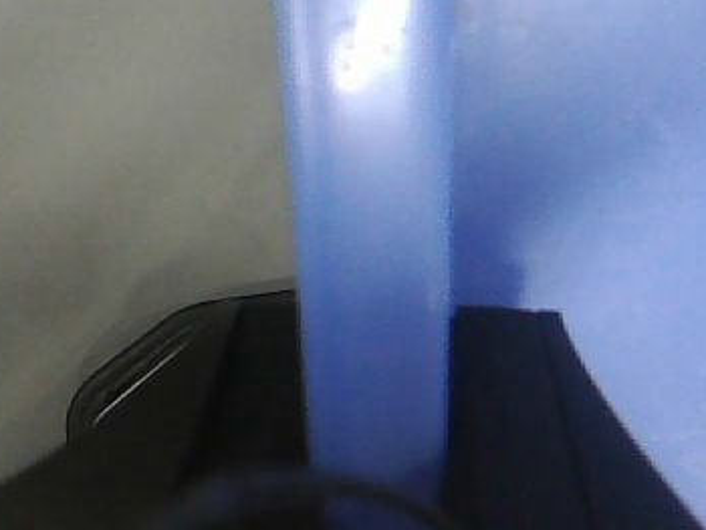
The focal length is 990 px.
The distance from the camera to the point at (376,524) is 92 mm.
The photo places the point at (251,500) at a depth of 82 mm.
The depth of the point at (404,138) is 83 mm.
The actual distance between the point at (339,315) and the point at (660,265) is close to 69 mm.
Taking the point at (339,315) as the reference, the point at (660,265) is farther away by 53 mm.
